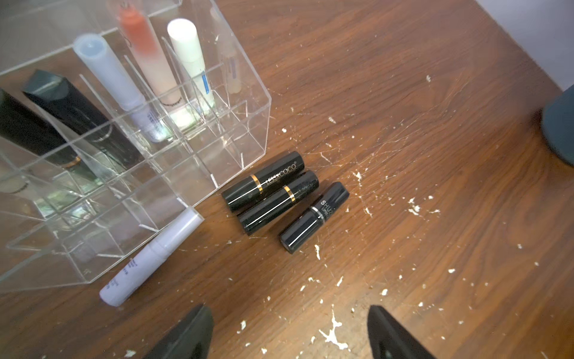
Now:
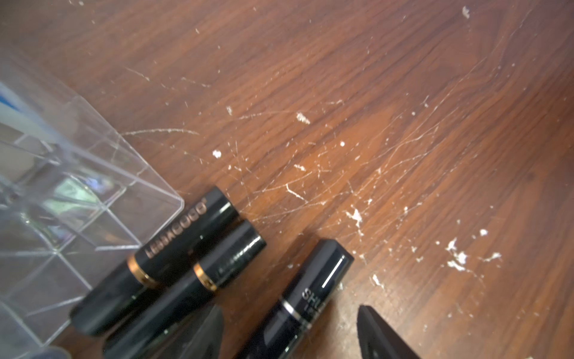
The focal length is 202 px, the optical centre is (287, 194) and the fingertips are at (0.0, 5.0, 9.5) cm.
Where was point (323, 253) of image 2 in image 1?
[334, 188]
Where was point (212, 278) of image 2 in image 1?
[293, 195]
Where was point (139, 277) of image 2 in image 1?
[257, 184]
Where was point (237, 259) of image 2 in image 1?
[306, 188]
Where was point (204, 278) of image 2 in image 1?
[290, 194]
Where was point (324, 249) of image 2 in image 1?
[335, 186]
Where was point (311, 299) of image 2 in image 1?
[325, 205]
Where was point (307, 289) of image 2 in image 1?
[324, 201]
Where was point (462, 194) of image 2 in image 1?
[419, 175]
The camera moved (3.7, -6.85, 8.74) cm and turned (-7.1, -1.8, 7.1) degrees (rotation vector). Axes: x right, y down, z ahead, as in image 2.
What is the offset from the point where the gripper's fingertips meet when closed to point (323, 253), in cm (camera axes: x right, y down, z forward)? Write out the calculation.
In image 1: (334, 188)
Lens distortion: small
Corrected for the turn = (334, 188) rotated by (7.1, 1.8, -7.1) degrees = (339, 156)
Shift in y = 156 - 253 = -97 px
Pixels from centre = 156 - 194 = -38 px
Depth = (focal length · move down - pixels from centre · move ahead) / shift = (202 · (-6.85) - (-38) · 8.74) / (-97) = (-1383.7 - (-332.12)) / (-97) = -1051.58 / (-97) = 10.8 cm
Right of the camera ≈ 2.0 cm
Down from the camera ≈ 2.9 cm
From the fingertips = (right, down, depth) - fingertips = (2.0, 2.9, 10.8) - (0.0, 5.0, 9.5) = (2.0, -2.1, 1.3) cm
Between the fingers? no
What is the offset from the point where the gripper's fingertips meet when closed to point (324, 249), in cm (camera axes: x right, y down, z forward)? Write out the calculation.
In image 1: (335, 186)
Lens distortion: small
Corrected for the turn = (335, 186) rotated by (7.1, 1.8, -7.1) degrees = (340, 154)
Shift in y = 154 - 249 = -95 px
Pixels from centre = 154 - 194 = -40 px
Depth = (focal length · move down - pixels from centre · move ahead) / shift = (202 · (-6.85) - (-40) · 8.74) / (-95) = (-1383.7 - (-349.6)) / (-95) = -1034.1 / (-95) = 10.9 cm
Right of the camera ≈ 2.0 cm
Down from the camera ≈ 2.7 cm
From the fingertips = (right, down, depth) - fingertips = (2.0, 2.7, 10.9) - (0.0, 5.0, 9.5) = (2.0, -2.3, 1.4) cm
Between the fingers? no
